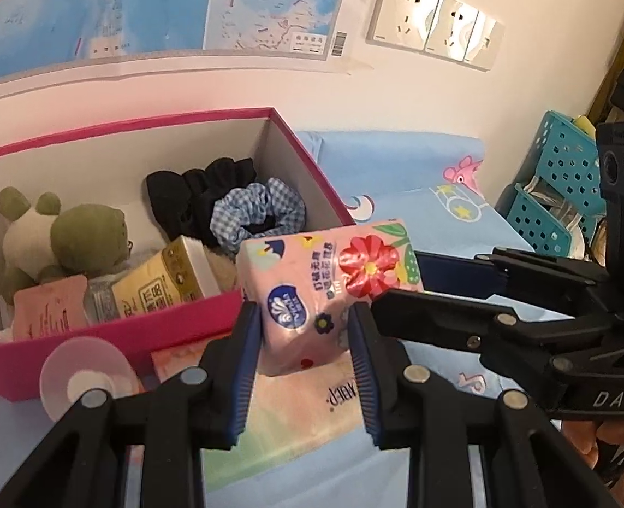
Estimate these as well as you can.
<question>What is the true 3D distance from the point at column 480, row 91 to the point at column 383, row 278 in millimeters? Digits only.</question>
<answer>483</answer>
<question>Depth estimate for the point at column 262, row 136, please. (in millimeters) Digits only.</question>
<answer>304</answer>
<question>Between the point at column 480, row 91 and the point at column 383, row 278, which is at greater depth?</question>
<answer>point at column 480, row 91</answer>
